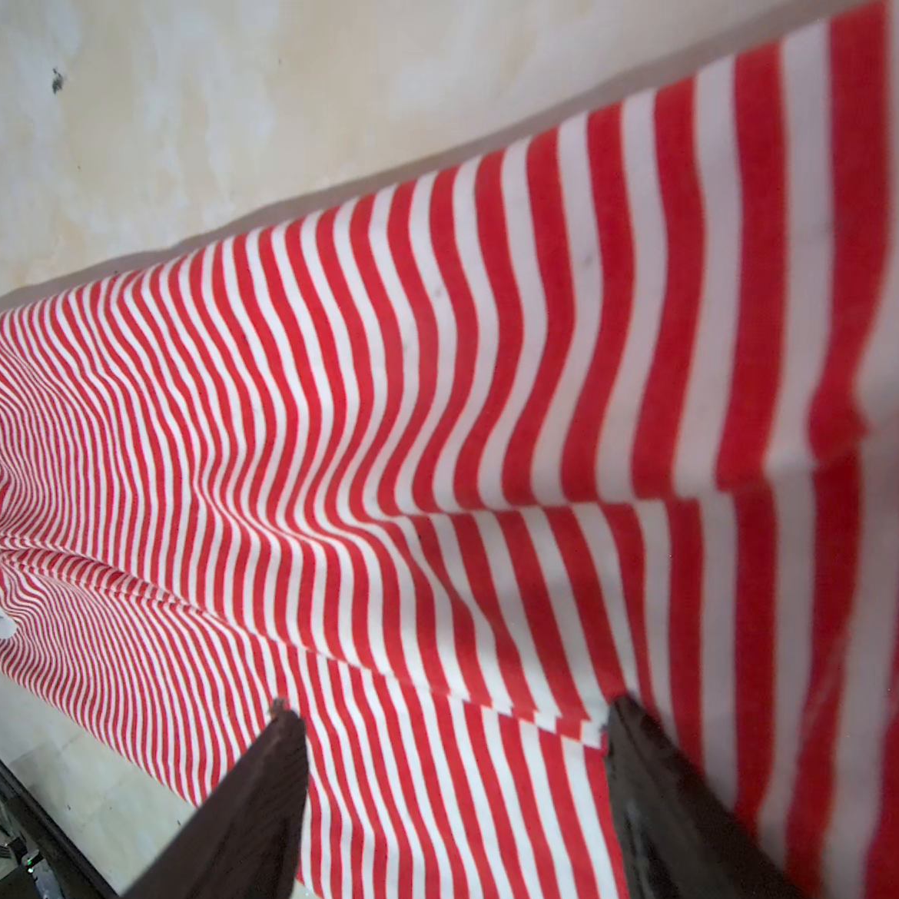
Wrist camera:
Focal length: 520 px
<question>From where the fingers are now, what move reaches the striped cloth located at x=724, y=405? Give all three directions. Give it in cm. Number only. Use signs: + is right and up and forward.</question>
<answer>[3.8, 6.0, 0.7]</answer>
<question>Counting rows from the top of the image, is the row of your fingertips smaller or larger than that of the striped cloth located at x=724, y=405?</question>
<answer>larger</answer>
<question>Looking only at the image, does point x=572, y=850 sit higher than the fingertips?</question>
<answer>no</answer>
